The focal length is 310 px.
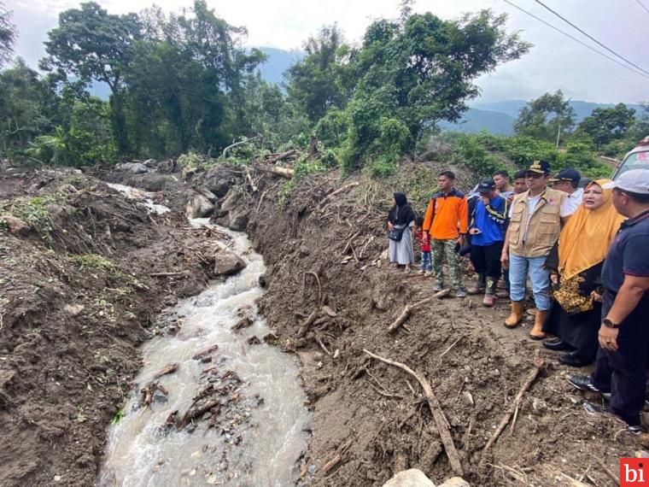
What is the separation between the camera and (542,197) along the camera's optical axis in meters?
3.65

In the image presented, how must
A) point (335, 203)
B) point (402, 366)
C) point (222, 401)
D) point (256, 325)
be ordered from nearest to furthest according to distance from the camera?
point (402, 366) < point (222, 401) < point (256, 325) < point (335, 203)

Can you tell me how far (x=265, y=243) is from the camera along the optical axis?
11891 millimetres

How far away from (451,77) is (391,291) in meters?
10.6

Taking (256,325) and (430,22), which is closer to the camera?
(256,325)

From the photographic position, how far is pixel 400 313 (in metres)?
5.21

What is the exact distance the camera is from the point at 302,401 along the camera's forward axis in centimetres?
550

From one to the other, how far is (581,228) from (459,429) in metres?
2.38

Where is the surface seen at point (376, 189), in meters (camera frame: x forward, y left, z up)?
(8.98, -1.49, 1.57)

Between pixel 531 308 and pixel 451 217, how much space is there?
168 cm

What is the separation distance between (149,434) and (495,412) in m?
5.12

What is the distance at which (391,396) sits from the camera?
13.7ft

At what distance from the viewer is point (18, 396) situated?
443 cm

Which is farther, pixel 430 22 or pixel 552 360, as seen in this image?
pixel 430 22

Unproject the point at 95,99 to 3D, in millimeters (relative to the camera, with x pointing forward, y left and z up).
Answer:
(29094, 21485, 13483)

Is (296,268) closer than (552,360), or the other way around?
(552,360)

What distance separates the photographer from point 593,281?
3.04m

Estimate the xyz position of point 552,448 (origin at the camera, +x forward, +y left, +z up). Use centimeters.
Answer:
(255, -188, -168)

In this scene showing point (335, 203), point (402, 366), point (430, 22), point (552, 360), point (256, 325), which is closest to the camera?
point (552, 360)

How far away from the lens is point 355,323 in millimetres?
6277

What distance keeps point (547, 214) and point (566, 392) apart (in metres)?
1.91

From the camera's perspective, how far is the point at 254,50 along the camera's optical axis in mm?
28516

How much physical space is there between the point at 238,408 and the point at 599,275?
5.45m
